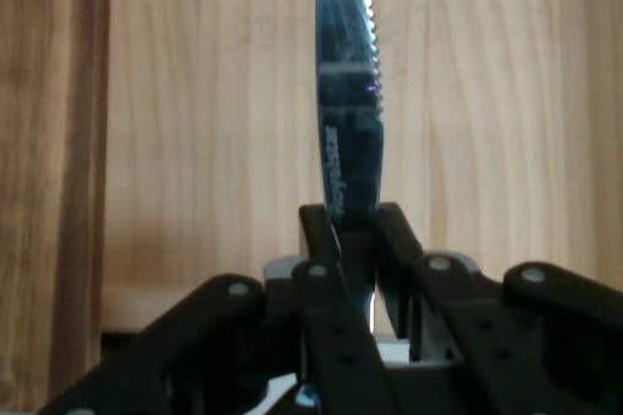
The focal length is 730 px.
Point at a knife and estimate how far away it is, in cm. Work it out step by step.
Pixel: (347, 74)
Edge pixels: (316, 48), (375, 45)
Size in pixels = sqrt((375 - 316)^2 + (48 - 45)^2) = 59 px
Actual size ≈ 1.4 cm
Distance = focal length * actual size / size in pixels = 730 * 1.4 / 59 = 17.3 cm
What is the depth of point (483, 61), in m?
0.385
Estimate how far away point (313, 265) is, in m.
0.152
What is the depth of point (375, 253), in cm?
18.4
